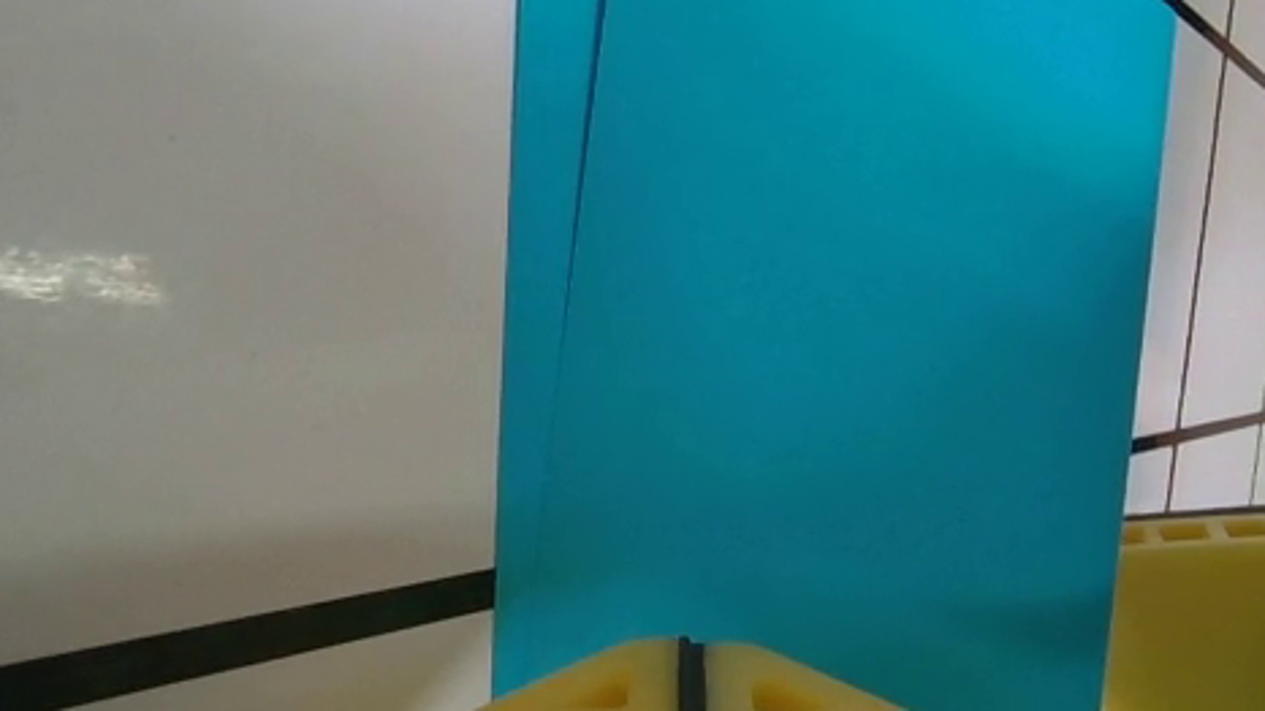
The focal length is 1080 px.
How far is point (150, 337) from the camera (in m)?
0.07
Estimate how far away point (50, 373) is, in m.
0.07
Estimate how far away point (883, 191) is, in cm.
11.5
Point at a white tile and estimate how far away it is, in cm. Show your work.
Position in the image: (1258, 134)
Opposite edges: (1221, 415), (1263, 92)
Apparent span = √((1263 − 1221)² + (415 − 92)²) = 326 px
True span ≈ 9.4 cm
Depth = focal length × true span / apparent span = 1080 × 9.4 / 326 = 31.1 cm
